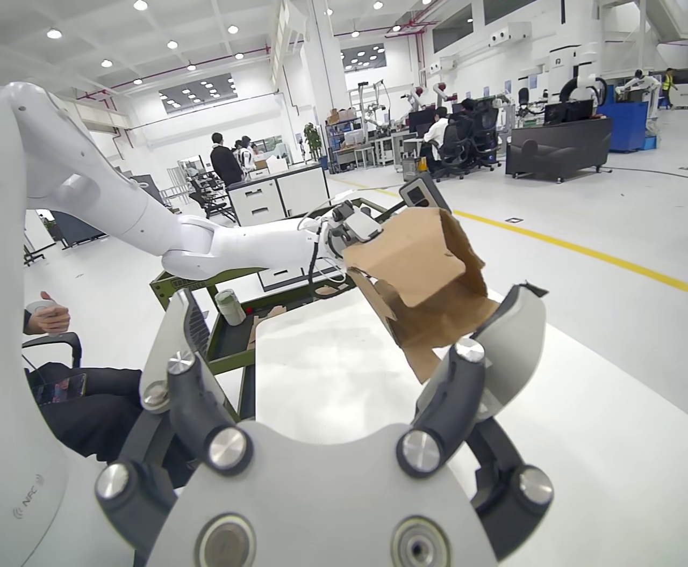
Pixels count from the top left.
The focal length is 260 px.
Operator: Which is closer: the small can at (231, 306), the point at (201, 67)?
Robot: small can at (231, 306)
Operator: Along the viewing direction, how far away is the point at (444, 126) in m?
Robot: 3.74
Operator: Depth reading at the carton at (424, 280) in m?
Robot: 0.15
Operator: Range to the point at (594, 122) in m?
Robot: 2.71
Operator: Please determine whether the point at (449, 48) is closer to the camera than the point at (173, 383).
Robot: no
